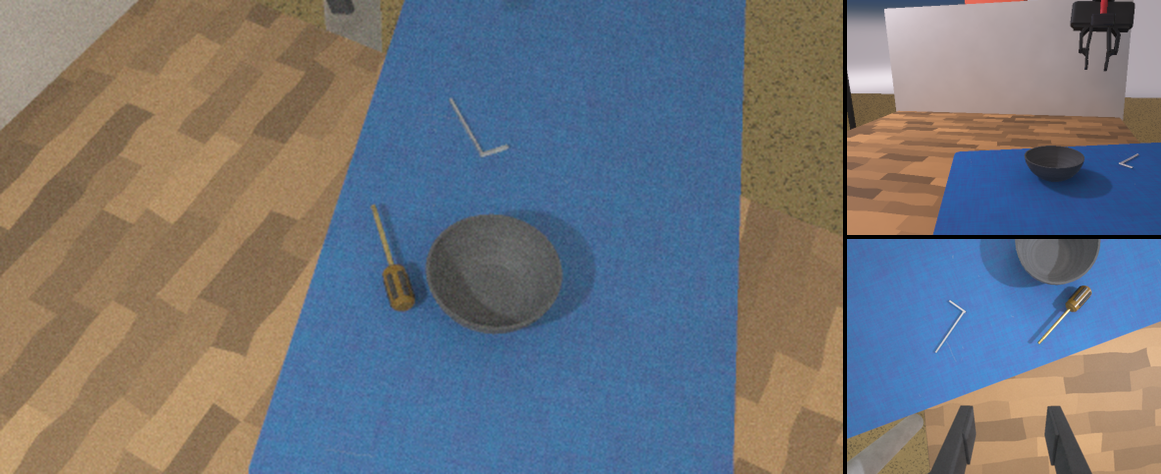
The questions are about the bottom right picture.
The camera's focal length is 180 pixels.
How far do you reckon the screwdriver at <1071, 306> is from the spot at pixel <848, 247>? Roughly is fine. Write numbers in words.
=> Fourteen inches.
depth from camera for the hex key at <954, 325>
Roughly is fine. Write numbers in words.
=> Eleven inches.
Determine the distance from the hex key at <954, 325> to the bowl at <1057, 258>. Roughly is fine. Write numbers in words.
=> Eight inches.
Could you work out the distance between the spot at pixel <1042, 396> and the spot at pixel <1049, 327>? Roughly is fine. Write numbers in words.
=> Five inches.
Estimate the camera's range to the bowl at <1057, 258>. Roughly is fine. Write numbers in words.
=> Eleven inches.
Based on this photo, what's the distance between the spot at pixel <1016, 279> and the spot at pixel <958, 372>? Roughly is fine. Write numbers in words.
=> Seven inches.
